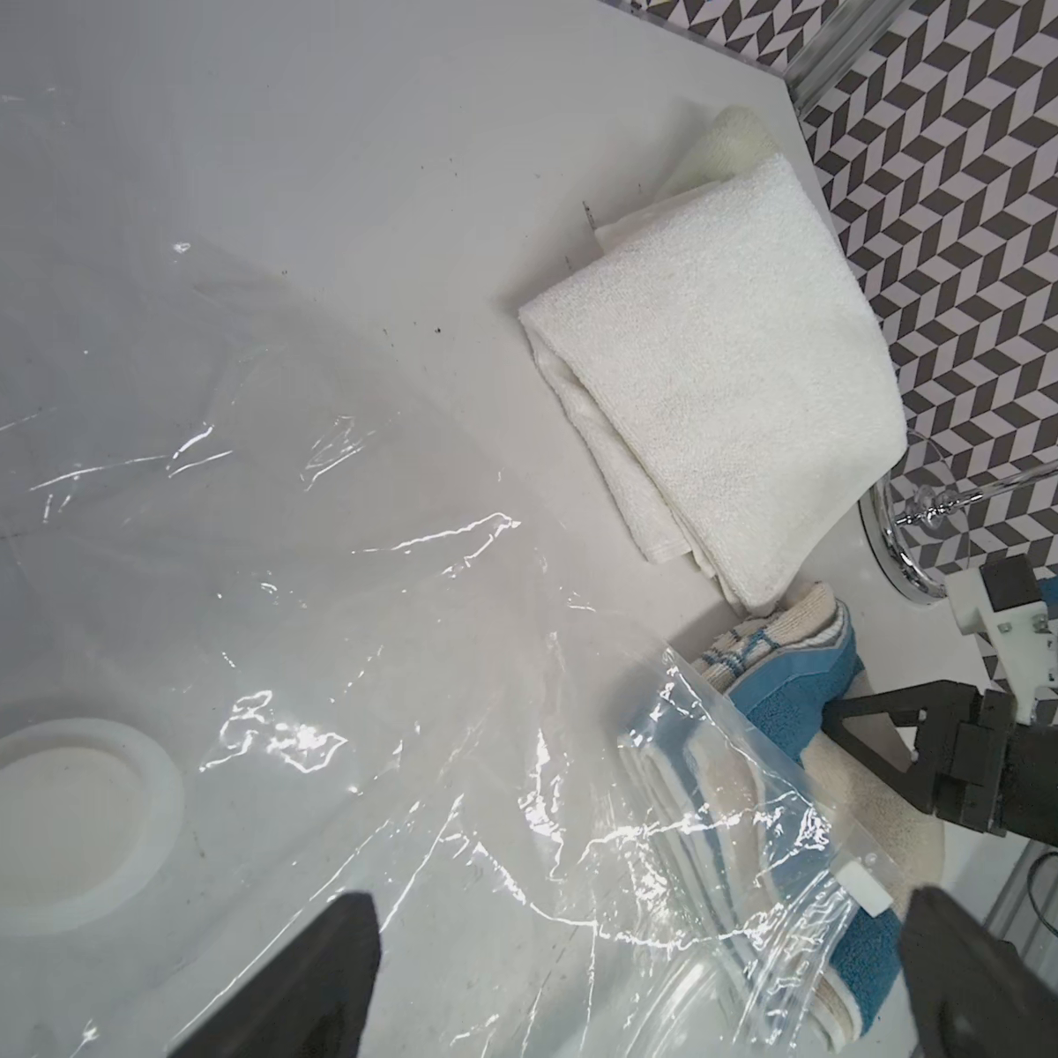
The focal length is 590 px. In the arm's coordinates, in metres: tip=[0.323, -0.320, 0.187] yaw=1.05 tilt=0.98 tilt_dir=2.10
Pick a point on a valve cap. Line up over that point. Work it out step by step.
Valve cap: pixel (51, 828)
Going straight down, the gripper lands at: (328, 822)
Error right in the image ≈ -0.079 m
Error up in the image ≈ 0.002 m
Image right, in the arm's axes = (cos(yaw), sin(yaw)) = (cos(1.05), sin(1.05)) = (0.498, 0.867)
Image up, in the arm's axes = (-sin(yaw), cos(yaw)) = (-0.867, 0.498)
Move = error right × image right + error up × image up = -0.079 × (0.498, 0.867) + 0.002 × (-0.867, 0.498) = (-0.041, -0.067) m
Goal = tip + move = (0.323, -0.320) + (-0.041, -0.067) = (0.282, -0.387) m
Length of the move = √((-0.041)² + (-0.067)²) = 0.079 m
Lined up before the move (within 0.02 m)? 0.079 ≥ 0.02, so no
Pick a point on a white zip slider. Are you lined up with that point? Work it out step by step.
White zip slider: pixel (865, 887)
Going straight down, the gripper lands at: (328, 822)
Error right in the image ≈ 0.257 m
Error up in the image ≈ -0.037 m
Image right, in the arm's axes = (cos(yaw), sin(yaw)) = (cos(1.05), sin(1.05)) = (0.498, 0.867)
Image up, in the arm's axes = (-sin(yaw), cos(yaw)) = (-0.867, 0.498)
Move = error right × image right + error up × image up = 0.257 × (0.498, 0.867) + (-0.037) × (-0.867, 0.498) = (0.160, 0.204) m
Goal = tip + move = (0.323, -0.320) + (0.160, 0.204) = (0.483, -0.116) m
Length of the move = √(0.160² + 0.204²) = 0.259 m
Lined up (within 0.02 m)? 0.259 ≥ 0.02, so no
